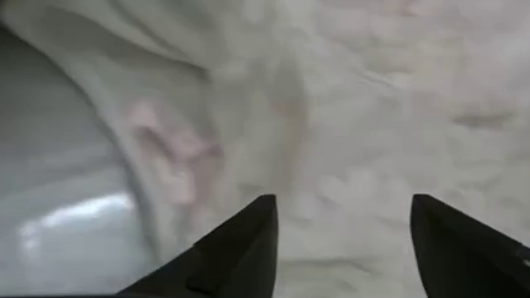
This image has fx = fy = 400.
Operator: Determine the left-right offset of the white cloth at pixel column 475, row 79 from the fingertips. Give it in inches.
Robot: Right: 3.7 inches.
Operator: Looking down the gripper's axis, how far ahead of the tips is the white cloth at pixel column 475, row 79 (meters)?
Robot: 0.154 meters.
